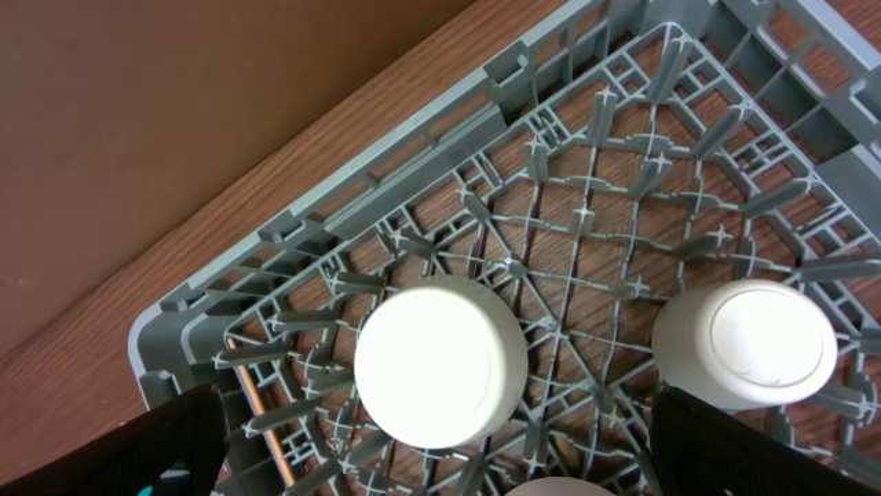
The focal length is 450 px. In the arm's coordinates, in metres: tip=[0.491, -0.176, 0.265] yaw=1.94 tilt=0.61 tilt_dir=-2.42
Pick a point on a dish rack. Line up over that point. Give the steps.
Dish rack: at (344, 207)
Spot straight below the gripper: (509, 345)
Error right in the image ≈ -0.126 m
Error up in the image ≈ 0.099 m
Image right, in the arm's axes = (cos(yaw), sin(yaw)) = (cos(1.94), sin(1.94)) = (-0.361, 0.933)
Image up, in the arm's axes = (-sin(yaw), cos(yaw)) = (-0.933, -0.361)
Move = error right * image right + error up * image up = -0.126 * (-0.361, 0.933) + 0.099 * (-0.933, -0.361) = (-0.047, -0.153) m
Goal = tip + move = (0.491, -0.176) + (-0.047, -0.153) = (0.444, -0.329) m
Distance to move = sqrt((-0.047)^2 + (-0.153)^2) = 0.160 m
Lined up already (within 0.02 m)? 0.160 >= 0.02, so no
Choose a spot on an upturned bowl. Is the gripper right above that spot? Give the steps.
Upturned bowl: at (441, 361)
Spot straight below the gripper: (509, 345)
Error right in the image ≈ -0.040 m
Error up in the image ≈ -0.010 m
Image right, in the arm's axes = (cos(yaw), sin(yaw)) = (cos(1.94), sin(1.94)) = (-0.361, 0.933)
Image up, in the arm's axes = (-sin(yaw), cos(yaw)) = (-0.933, -0.361)
Move = error right * image right + error up * image up = -0.040 * (-0.361, 0.933) + (-0.010) * (-0.933, -0.361) = (0.024, -0.034) m
Goal = tip + move = (0.491, -0.176) + (0.024, -0.034) = (0.515, -0.210) m
Distance to move = sqrt(0.024^2 + (-0.034)^2) = 0.042 m
Lined up (within 0.02 m)? 0.042 >= 0.02, so no
